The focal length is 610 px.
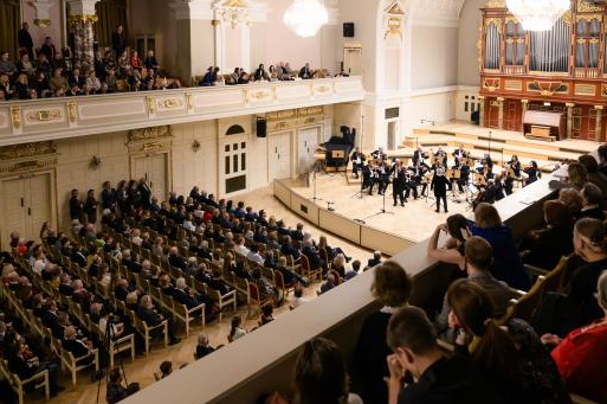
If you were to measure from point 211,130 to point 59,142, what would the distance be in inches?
195

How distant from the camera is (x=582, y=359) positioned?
286 cm

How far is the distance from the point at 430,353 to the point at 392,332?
0.17 meters

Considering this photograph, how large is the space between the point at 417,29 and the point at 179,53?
10785 millimetres

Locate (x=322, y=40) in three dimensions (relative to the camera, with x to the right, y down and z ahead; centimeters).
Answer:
(72, -607, 2302)

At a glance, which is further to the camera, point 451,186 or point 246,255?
point 451,186

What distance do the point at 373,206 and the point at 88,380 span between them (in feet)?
33.3

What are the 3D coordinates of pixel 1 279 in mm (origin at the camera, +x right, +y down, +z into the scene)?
(-5442, 1386, 11150)

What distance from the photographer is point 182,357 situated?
10.2 meters

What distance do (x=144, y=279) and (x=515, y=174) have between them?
10.4 m

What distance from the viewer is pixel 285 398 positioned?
3008mm

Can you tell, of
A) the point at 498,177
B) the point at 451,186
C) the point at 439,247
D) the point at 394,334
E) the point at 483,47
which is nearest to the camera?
the point at 394,334

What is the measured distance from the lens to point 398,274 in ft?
11.0

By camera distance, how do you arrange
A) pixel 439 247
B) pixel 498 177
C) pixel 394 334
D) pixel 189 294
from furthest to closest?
pixel 498 177
pixel 189 294
pixel 439 247
pixel 394 334

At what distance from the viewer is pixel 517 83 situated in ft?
77.5

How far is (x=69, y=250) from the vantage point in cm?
1270

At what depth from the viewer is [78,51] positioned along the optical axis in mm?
15553

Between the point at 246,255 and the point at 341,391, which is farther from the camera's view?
the point at 246,255

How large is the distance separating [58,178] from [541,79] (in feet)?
56.6

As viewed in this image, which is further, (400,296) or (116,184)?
(116,184)

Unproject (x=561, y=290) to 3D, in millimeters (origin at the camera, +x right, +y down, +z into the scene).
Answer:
(1765, 607, 4189)

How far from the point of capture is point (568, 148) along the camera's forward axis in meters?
20.9

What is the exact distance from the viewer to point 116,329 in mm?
9698
